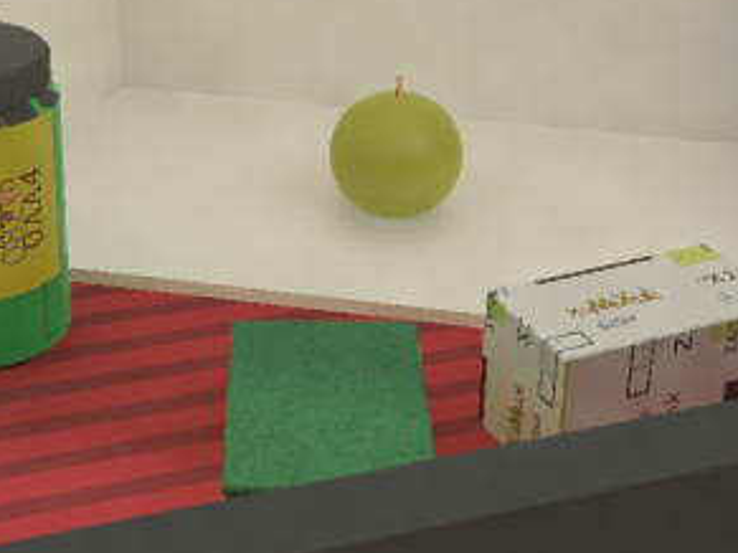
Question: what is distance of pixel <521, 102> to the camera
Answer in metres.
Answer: 0.881 meters.

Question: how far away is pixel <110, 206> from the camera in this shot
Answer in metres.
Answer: 0.779 meters.

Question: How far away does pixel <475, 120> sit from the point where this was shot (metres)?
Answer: 0.888 meters.

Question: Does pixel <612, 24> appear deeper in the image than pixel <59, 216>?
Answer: Yes.

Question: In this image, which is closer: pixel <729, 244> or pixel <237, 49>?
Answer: Pixel <729, 244>.

